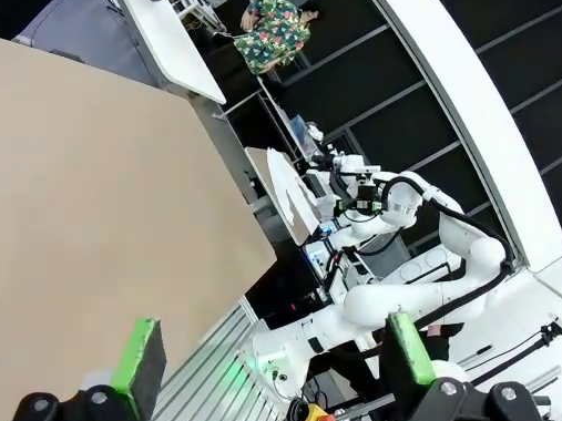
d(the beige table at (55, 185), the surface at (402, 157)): 466 centimetres
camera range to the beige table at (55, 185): 50 centimetres
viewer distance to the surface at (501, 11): 396 centimetres
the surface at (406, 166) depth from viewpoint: 476 centimetres
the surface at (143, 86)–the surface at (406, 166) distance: 424 centimetres
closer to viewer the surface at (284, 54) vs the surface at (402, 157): the surface at (284, 54)
